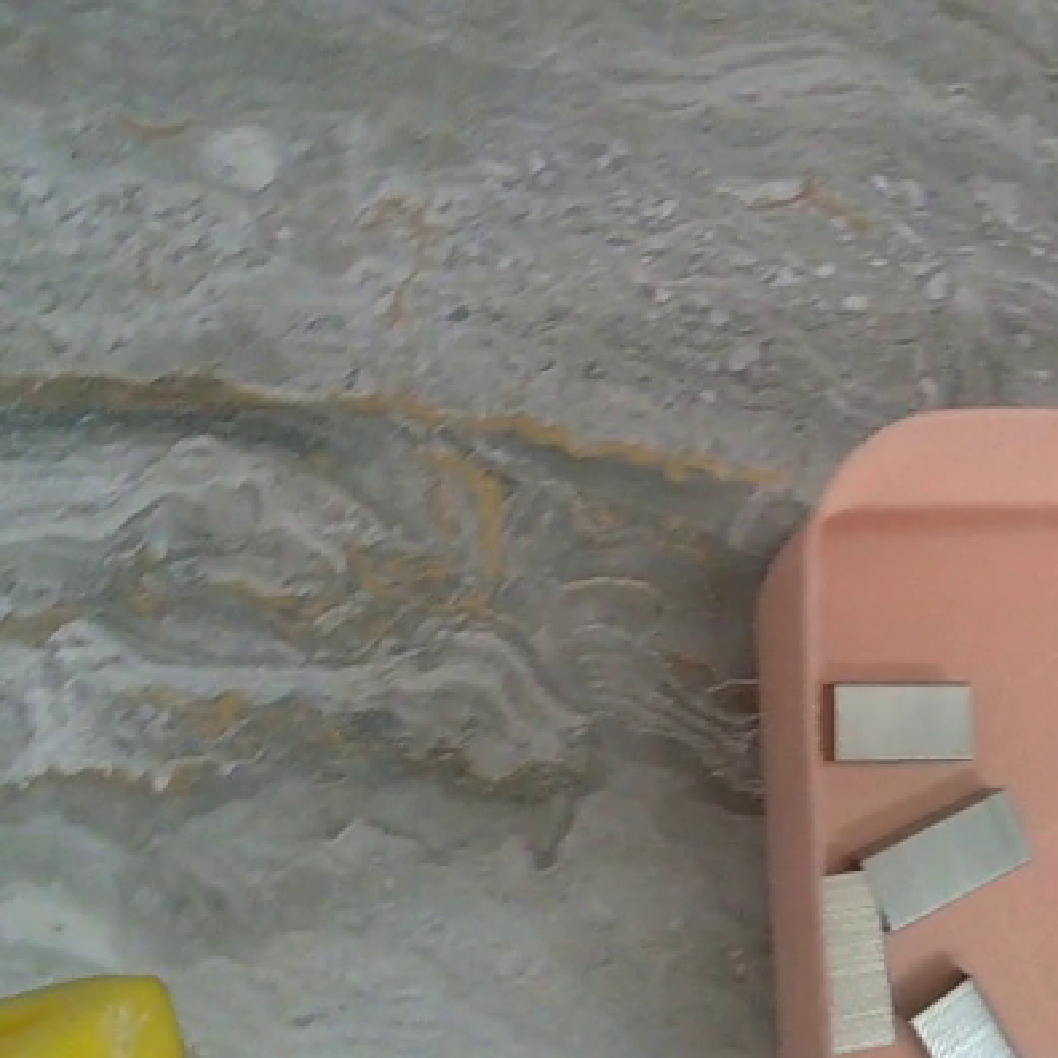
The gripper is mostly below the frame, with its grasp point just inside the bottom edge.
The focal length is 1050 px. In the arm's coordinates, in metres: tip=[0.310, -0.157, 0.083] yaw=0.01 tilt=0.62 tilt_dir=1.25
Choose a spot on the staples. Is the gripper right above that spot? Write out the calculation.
Staples: pixel (944, 858)
Spot straight below the gripper: (591, 933)
Gap right in the picture ≈ 0.054 m
Gap up in the picture ≈ 0.010 m
Picture right, in the arm's axes = (cos(yaw), sin(yaw)) = (cos(0.01), sin(0.01)) = (1.000, 0.010)
Picture up, in the arm's axes = (-sin(yaw), cos(yaw)) = (-0.010, 1.000)
Move = gap right × picture right + gap up × picture up = 0.054 × (1.000, 0.010) + 0.010 × (-0.010, 1.000) = (0.054, 0.011) m
Goal = tip + move = (0.310, -0.157) + (0.054, 0.011) = (0.364, -0.146) m
Distance to move = √(0.054² + 0.011²) = 0.055 m
Lined up (within 0.02 m)? 0.055 ≥ 0.02, so no
